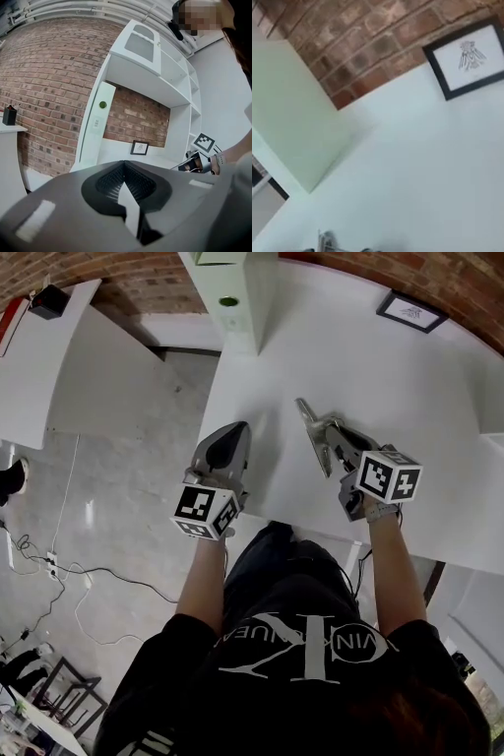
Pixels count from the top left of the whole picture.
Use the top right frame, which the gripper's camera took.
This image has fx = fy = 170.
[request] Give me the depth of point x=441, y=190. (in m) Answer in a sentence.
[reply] The camera sees point x=441, y=190 at a depth of 0.170 metres.
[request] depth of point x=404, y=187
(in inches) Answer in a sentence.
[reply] From the viewpoint of this photo, point x=404, y=187 is 7.8 inches away.
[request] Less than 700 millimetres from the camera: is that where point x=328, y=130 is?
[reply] Yes.
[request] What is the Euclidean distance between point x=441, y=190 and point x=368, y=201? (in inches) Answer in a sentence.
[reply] The segment joining point x=441, y=190 and point x=368, y=201 has a length of 3.5 inches.
